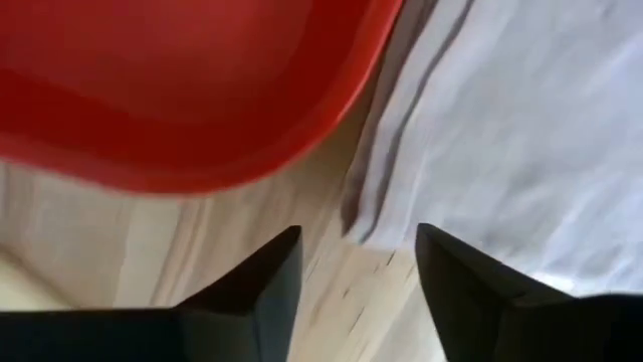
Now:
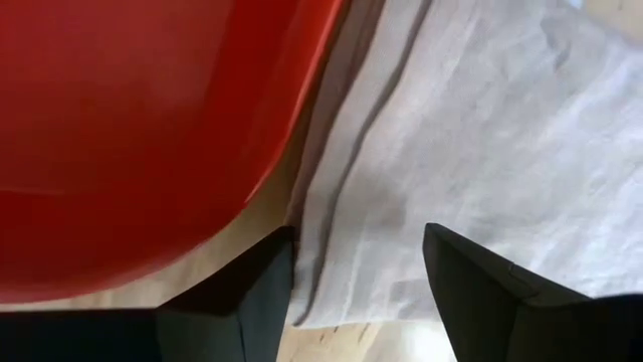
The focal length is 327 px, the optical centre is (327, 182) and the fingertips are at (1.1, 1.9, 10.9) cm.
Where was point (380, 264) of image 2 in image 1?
[434, 197]
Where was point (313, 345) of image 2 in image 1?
[369, 275]
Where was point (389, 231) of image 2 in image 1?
[443, 167]
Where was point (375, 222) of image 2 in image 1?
[431, 158]
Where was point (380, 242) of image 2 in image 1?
[435, 177]
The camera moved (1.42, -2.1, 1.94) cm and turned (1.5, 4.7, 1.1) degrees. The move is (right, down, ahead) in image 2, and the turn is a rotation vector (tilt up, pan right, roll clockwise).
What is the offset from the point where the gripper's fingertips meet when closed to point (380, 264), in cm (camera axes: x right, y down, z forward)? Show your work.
In image 1: (434, 197)
Lens distortion: small
Corrected for the turn = (434, 197) rotated by (-1.5, -4.7, -1.1) degrees = (405, 203)
Disparity in y = 203 − 264 = -61 px
Pixels from centre = 203 − 182 = 21 px
Depth = (focal length × move down − pixels from centre × move ahead) ÷ disparity = (327 × (-2.1) − 21 × 1.94) ÷ (-61) = (-686.7 − 40.74) ÷ (-61) = -727.44 ÷ (-61) = 11.9 cm
Right of the camera = (x − centre x) × depth ÷ focal length = (380 − 327) × 11.9 ÷ 327 = 1.9 cm
Down from the camera = (y − centre y) × depth ÷ focal length = (264 − 182) × 11.9 ÷ 327 = 3.0 cm
Offset = (right, down, depth) − fingertips = (1.9, 3.0, 11.9) − (1.1, 1.9, 10.9) = (0.8, 1.1, 1.0) cm
If I closed now, would that point be between the fingertips? maybe
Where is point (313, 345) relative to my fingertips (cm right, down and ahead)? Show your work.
In image 1: (369, 275)
Lens distortion: small
Corrected for the turn = (369, 275) rotated by (-1.5, -4.7, -1.1) degrees = (344, 283)
Disparity in y = 283 − 345 = -62 px
Pixels from centre = 283 − 182 = 101 px
Depth = (focal length × move down − pixels from centre × move ahead) ÷ disparity = (327 × (-2.1) − 101 × 1.94) ÷ (-62) = (-686.7 − 195.94) ÷ (-62) = -882.64 ÷ (-62) = 14.2 cm
Right of the camera = (x − centre x) × depth ÷ focal length = (313 − 327) × 14.2 ÷ 327 = -0.6 cm
Down from the camera = (y − centre y) × depth ÷ focal length = (345 − 182) × 14.2 ÷ 327 = 7.1 cm
Offset = (right, down, depth) − fingertips = (-0.6, 7.1, 14.2) − (1.1, 1.9, 10.9) = (-1.7, 5.2, 3.3) cm
If I closed now, would that point be between the fingertips? no
